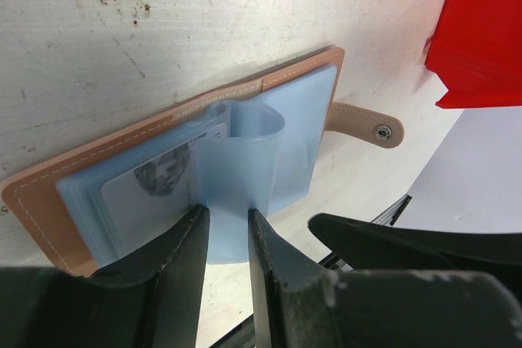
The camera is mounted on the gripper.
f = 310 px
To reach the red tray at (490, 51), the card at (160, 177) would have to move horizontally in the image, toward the right.
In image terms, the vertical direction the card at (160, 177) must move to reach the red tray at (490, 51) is up.
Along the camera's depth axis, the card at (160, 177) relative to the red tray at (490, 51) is closer.
